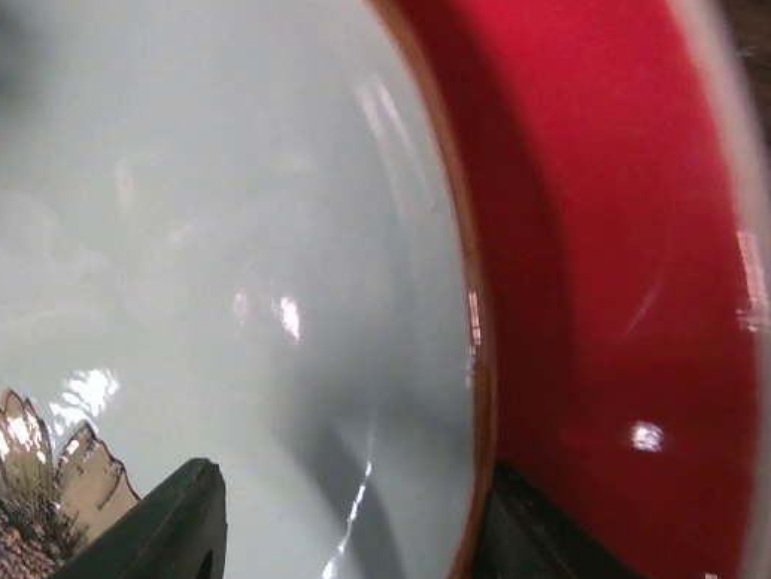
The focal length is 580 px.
- Work out how much the end effector should move sideways and vertically to point at the red round plate located at column 625, row 211. I need it in metres. No need to be exact.
- right 0.04 meters and up 0.04 meters
- How far past the fingertips, in the pointing direction, is the red round plate located at column 625, row 211? I need it in metres. No need to be exact.
- 0.02 meters
